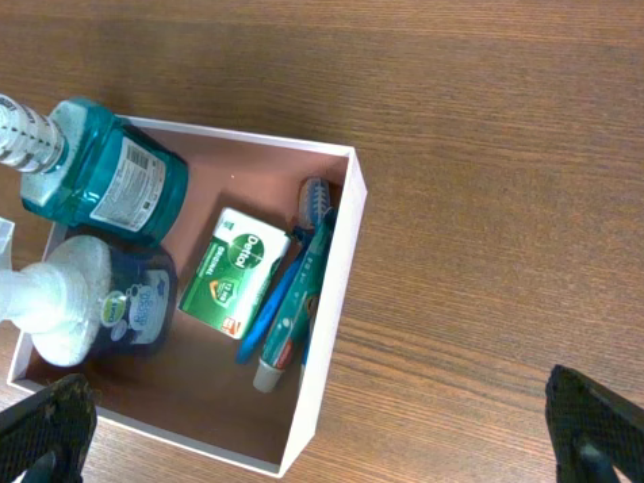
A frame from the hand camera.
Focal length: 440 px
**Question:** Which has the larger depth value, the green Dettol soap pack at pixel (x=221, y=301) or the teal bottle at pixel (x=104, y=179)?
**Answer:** It would be the green Dettol soap pack.

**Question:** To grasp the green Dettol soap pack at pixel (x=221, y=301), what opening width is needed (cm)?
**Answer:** roughly 5.3 centimeters

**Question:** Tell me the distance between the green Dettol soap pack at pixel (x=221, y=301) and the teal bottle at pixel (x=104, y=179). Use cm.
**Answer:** roughly 11.6 centimeters

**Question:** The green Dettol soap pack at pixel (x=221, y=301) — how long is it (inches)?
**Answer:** It comes to about 3.3 inches.

